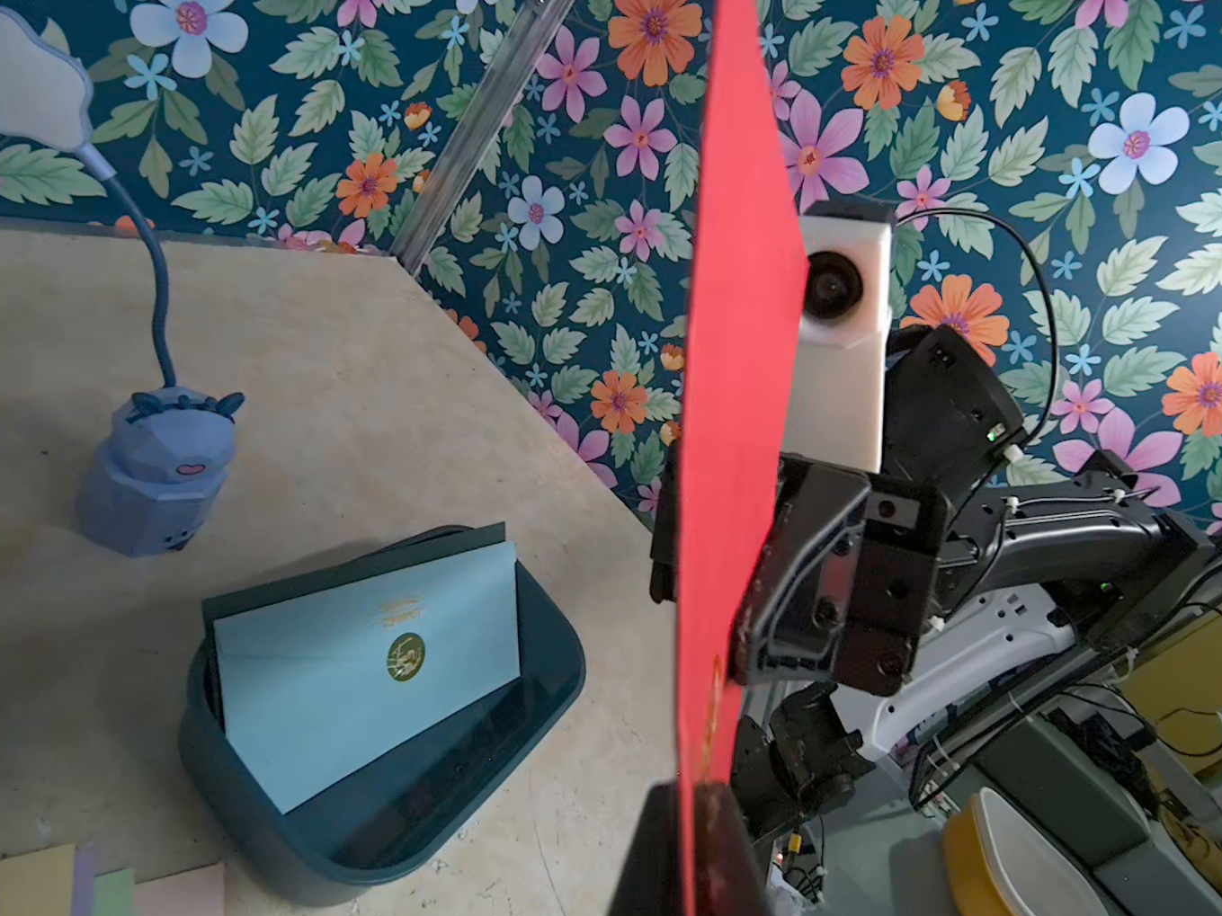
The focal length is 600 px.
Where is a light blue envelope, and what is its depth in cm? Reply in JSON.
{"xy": [363, 660], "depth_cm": 37.6}
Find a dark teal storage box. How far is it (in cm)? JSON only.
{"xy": [376, 824], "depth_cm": 37.2}
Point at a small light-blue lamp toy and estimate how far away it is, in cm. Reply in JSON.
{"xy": [160, 469], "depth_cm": 34.4}
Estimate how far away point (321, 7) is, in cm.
57.8
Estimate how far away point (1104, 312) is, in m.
0.663
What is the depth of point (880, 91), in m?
0.680
